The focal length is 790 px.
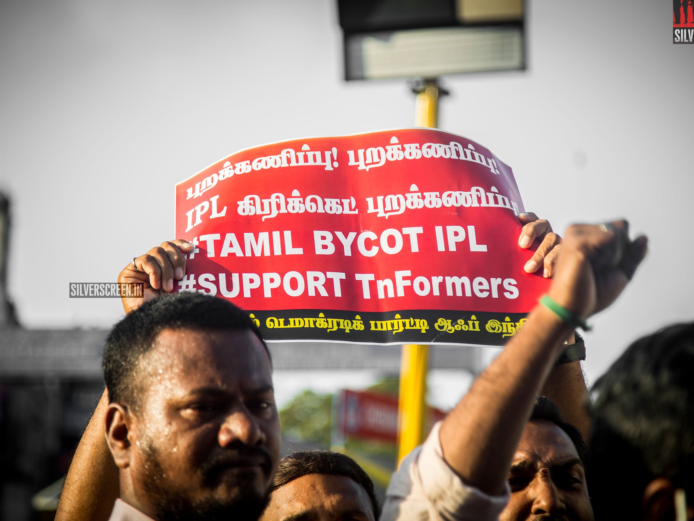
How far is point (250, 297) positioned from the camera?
2.96 meters

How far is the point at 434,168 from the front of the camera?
3172 mm

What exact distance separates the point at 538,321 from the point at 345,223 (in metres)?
1.57

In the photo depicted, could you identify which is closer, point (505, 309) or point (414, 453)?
point (414, 453)

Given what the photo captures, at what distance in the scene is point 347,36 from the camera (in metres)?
4.04

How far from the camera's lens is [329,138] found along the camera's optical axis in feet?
10.8

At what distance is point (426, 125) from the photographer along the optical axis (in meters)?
4.23

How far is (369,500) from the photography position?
302 centimetres

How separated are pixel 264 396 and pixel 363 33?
8.50 feet

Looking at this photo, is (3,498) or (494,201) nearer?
(494,201)

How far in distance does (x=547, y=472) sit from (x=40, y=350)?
1240 inches

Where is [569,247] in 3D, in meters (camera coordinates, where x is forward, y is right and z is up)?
(1.60, 0.45, 0.03)

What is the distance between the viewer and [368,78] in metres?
4.12

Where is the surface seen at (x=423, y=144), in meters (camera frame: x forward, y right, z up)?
(3.23, 0.31, 0.47)

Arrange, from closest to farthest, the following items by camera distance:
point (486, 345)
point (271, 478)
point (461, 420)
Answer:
point (461, 420) → point (271, 478) → point (486, 345)

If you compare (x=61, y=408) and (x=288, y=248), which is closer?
(x=288, y=248)

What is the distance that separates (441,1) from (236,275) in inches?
71.3

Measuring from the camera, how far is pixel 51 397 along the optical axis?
4134 cm

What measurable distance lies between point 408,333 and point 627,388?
1.31m

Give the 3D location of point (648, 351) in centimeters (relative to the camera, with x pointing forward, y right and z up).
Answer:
(159, 61, -18)

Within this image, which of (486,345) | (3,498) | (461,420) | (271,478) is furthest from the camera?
(3,498)

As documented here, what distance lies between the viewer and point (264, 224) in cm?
308

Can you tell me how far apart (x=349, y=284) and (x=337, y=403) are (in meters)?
18.4
